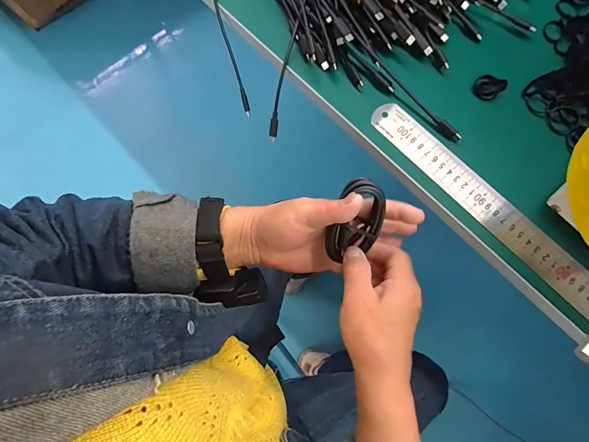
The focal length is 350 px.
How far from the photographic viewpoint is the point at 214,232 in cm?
29.9

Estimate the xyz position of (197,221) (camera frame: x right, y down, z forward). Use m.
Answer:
(-0.081, 0.001, 0.301)

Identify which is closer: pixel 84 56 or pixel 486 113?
pixel 486 113

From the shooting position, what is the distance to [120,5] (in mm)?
1569

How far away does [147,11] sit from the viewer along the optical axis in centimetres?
161.4

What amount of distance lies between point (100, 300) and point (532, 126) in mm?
428

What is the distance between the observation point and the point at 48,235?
273 mm

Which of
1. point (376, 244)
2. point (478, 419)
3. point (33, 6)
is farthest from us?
point (33, 6)

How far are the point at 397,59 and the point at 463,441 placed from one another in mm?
1289

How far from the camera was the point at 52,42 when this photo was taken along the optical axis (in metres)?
1.530

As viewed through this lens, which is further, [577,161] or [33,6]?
[33,6]

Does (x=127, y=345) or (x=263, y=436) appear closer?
(x=127, y=345)

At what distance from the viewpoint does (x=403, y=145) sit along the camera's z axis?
1.214 feet

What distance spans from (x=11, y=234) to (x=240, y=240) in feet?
0.518

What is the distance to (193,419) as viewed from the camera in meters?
0.194

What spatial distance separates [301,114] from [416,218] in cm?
137.7

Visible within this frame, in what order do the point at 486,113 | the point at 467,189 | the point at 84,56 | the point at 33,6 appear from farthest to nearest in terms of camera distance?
the point at 84,56 > the point at 33,6 > the point at 486,113 > the point at 467,189

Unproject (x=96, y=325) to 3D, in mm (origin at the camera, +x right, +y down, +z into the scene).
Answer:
(-87, 46, 157)

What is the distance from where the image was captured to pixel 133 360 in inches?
6.55

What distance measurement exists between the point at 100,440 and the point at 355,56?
39.8cm

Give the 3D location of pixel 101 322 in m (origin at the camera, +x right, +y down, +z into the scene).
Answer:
(-0.086, 0.046, 0.159)

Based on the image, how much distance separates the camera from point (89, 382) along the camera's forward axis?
0.148 m

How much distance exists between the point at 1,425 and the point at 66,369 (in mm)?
25
